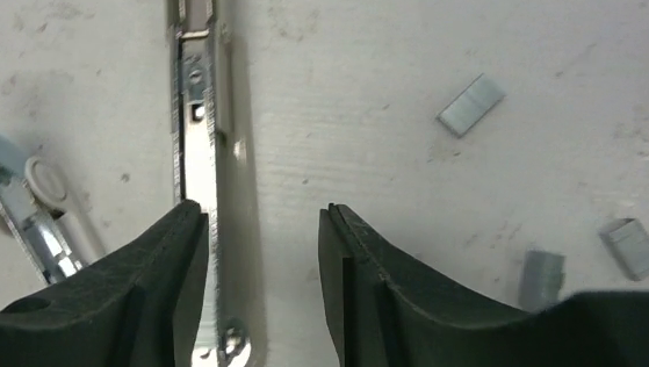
[request] Distance of the grey stapler at <197, 47> from the lens?
[reply] Around 0.196 m.
[request] Distance of point <520, 80> from the lens?
[reply] Around 0.215 m.
[request] Distance of point <318, 279> from the lens?
[reply] Around 0.215 m.
[request] Distance of point <189, 58> from the lens?
[reply] Around 0.196 m.
[request] Distance of point <584, 42> from the lens?
[reply] Around 0.215 m.
